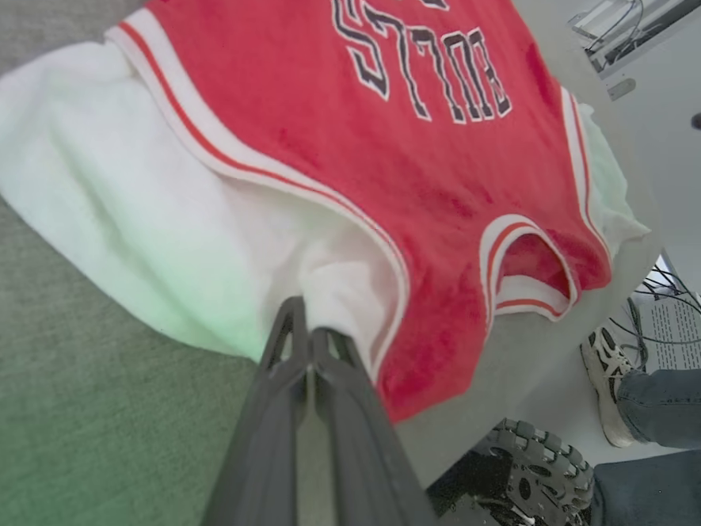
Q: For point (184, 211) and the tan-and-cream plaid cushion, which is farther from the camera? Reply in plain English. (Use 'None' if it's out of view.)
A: None
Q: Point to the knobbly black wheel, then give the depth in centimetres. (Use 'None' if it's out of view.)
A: (534, 466), 48.6 cm
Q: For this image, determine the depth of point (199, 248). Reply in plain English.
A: The camera is 10.7 cm from point (199, 248).
